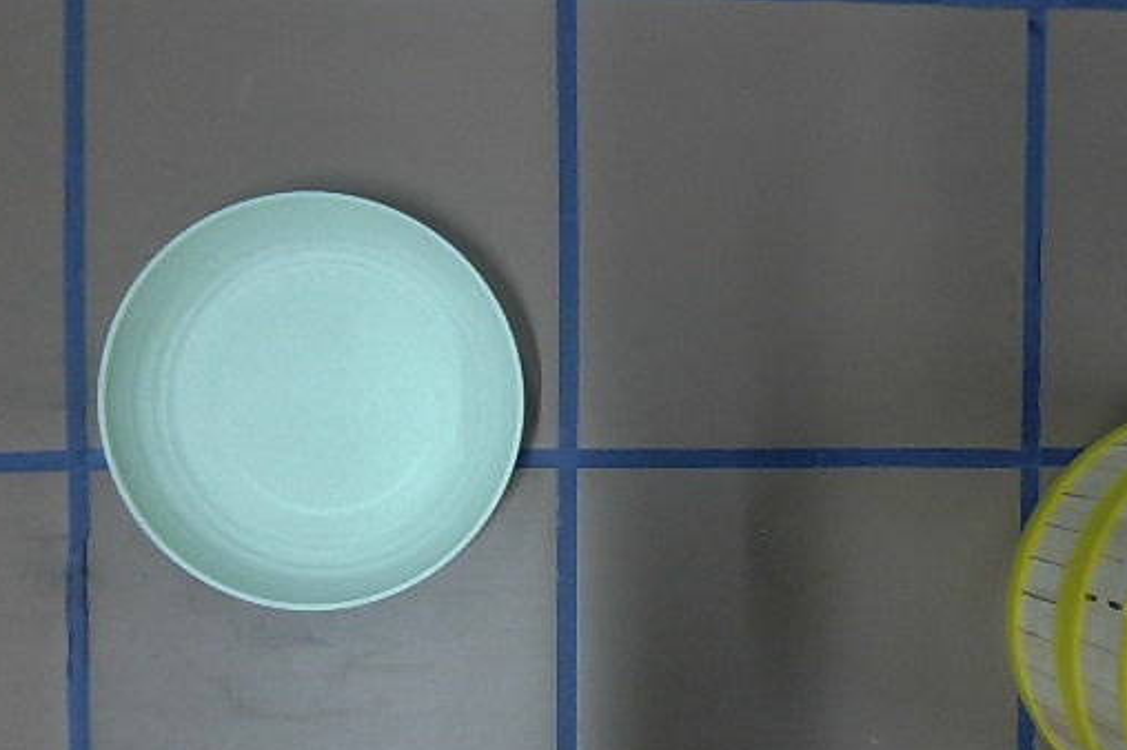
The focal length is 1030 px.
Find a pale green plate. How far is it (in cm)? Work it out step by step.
Pixel: (316, 384)
Edges: (100, 401), (522, 401)
Span in the image = 522 − 100 = 422 px
Real span ≈ 20.0 cm
Depth = focal length × real span / span in the image = 1030 × 20.0 / 422 = 48.8 cm
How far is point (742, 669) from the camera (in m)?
0.535
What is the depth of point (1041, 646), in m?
0.503
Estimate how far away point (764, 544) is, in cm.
53.5
